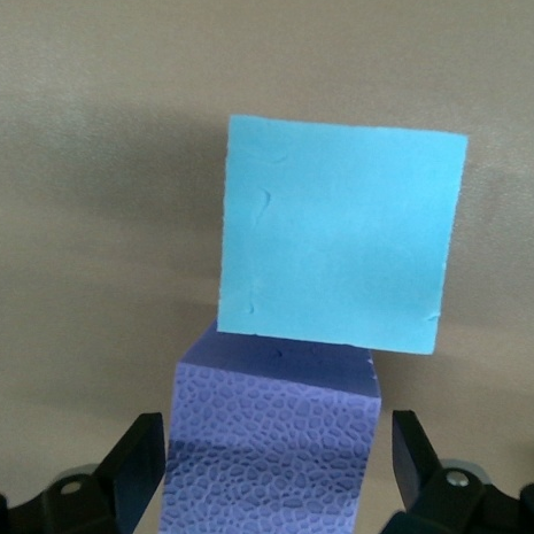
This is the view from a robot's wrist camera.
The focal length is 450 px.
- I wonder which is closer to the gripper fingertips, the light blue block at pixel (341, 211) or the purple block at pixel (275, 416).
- The purple block, it's closer.
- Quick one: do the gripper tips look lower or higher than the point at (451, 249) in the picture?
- In the picture, the gripper tips appear lower than the point at (451, 249).
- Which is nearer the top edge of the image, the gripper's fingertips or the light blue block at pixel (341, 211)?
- The light blue block at pixel (341, 211) is nearer the top of the image than the gripper's fingertips.
